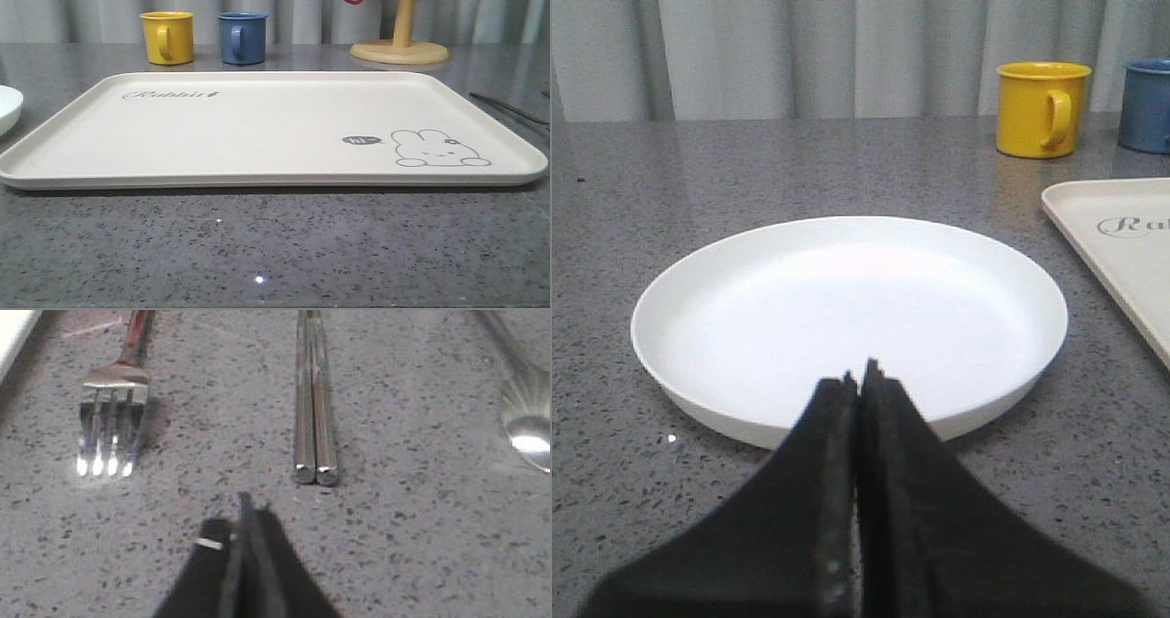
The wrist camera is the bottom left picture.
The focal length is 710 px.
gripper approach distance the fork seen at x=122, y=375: 14.3 cm.
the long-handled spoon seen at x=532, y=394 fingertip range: 20.5 cm.
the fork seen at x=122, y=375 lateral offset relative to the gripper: 4.3 cm to the left.
